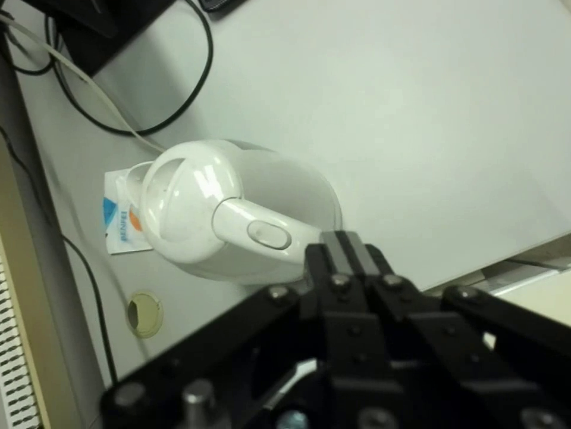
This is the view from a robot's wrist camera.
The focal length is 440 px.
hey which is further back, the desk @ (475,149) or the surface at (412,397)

desk @ (475,149)

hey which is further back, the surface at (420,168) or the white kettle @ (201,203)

surface at (420,168)

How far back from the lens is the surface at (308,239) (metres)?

0.361

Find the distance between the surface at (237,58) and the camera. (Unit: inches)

26.3

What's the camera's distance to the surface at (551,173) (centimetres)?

49.9

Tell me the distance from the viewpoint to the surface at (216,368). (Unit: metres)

0.093

